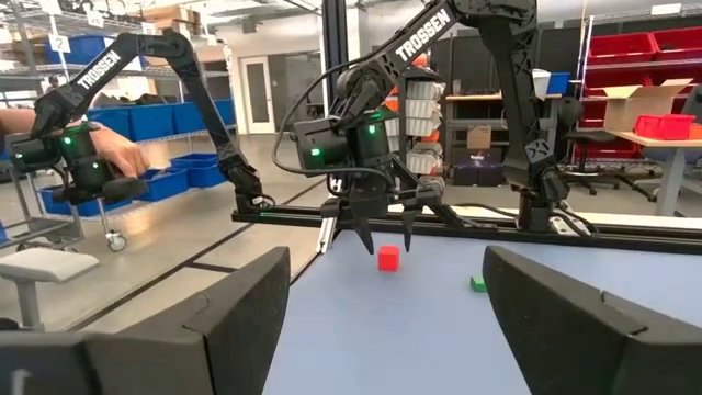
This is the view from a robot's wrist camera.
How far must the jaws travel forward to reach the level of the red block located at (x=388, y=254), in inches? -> 14.9 inches.
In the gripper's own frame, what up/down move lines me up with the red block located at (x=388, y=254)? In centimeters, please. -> 21.1 centimeters down.
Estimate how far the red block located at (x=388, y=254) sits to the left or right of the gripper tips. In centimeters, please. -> 4.4 centimeters right.
